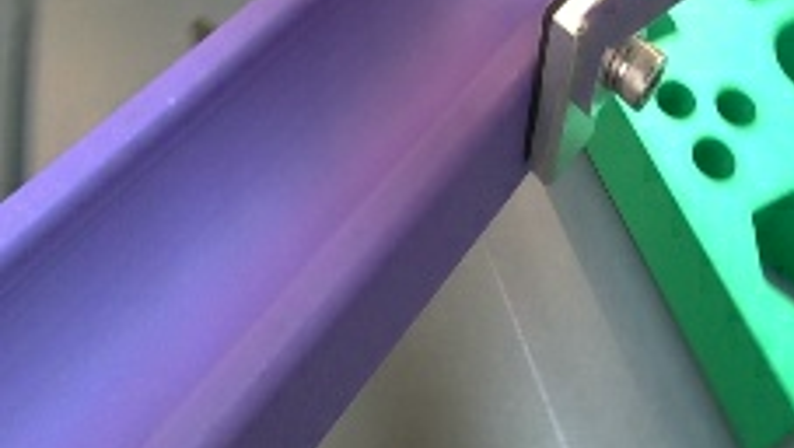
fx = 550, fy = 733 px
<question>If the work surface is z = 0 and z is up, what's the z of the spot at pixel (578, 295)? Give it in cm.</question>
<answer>0.0 centimetres.</answer>
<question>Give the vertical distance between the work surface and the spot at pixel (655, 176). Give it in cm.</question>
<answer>4.4 centimetres.</answer>
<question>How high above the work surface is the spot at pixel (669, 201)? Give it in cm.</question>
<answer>4.5 centimetres.</answer>
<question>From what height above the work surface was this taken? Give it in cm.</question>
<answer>27.2 centimetres.</answer>
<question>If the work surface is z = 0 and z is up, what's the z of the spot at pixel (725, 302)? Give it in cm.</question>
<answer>4.3 centimetres.</answer>
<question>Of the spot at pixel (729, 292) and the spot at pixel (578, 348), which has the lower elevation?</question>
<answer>The spot at pixel (578, 348).</answer>
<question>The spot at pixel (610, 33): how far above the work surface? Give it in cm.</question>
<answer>19.1 centimetres.</answer>
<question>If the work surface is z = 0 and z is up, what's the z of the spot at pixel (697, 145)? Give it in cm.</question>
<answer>4.5 centimetres.</answer>
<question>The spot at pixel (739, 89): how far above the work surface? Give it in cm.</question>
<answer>4.9 centimetres.</answer>
